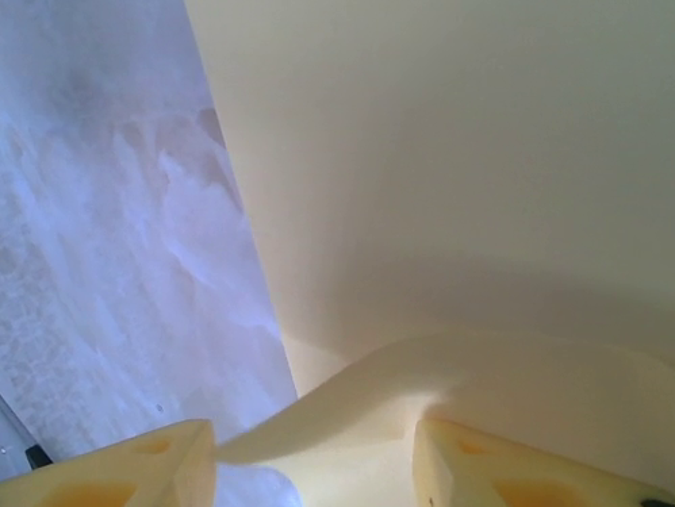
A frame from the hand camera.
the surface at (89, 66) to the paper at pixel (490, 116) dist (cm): 10.7
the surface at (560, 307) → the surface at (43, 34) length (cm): 14.6
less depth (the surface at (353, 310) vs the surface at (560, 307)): surface at (560, 307)
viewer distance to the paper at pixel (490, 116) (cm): 6.5
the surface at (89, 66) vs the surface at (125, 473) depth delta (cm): 5.9
